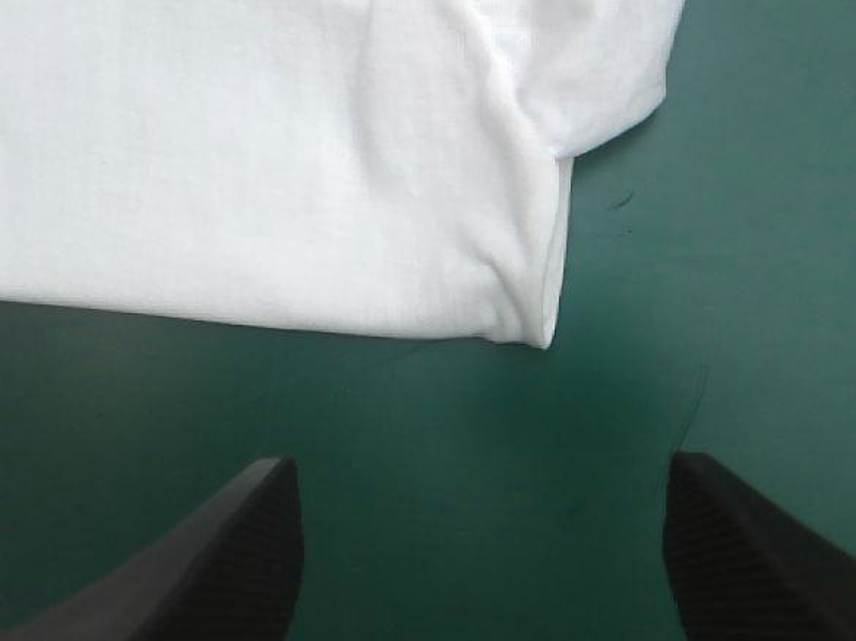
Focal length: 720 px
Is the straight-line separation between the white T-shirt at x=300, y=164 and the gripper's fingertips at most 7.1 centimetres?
no
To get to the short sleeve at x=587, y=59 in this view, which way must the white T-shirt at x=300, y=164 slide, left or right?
right
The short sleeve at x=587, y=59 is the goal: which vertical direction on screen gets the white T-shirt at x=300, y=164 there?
up
